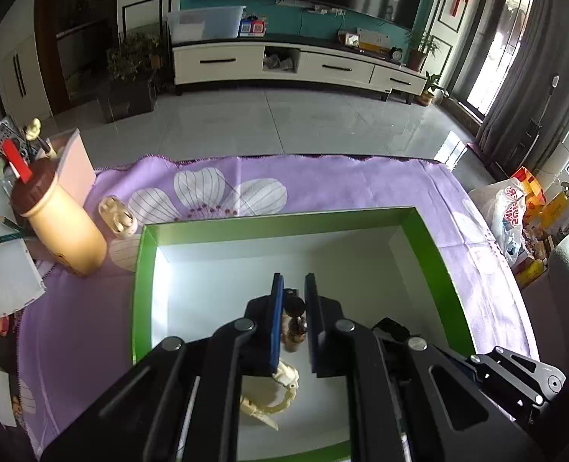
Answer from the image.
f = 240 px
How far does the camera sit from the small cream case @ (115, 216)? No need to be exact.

approx. 24 cm

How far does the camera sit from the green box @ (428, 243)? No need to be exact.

approx. 21 cm

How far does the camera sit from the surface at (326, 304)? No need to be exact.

approx. 10 cm

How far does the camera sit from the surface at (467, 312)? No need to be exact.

approx. 24 cm

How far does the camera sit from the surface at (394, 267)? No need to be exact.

approx. 26 cm

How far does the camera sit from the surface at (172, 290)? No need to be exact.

approx. 22 cm

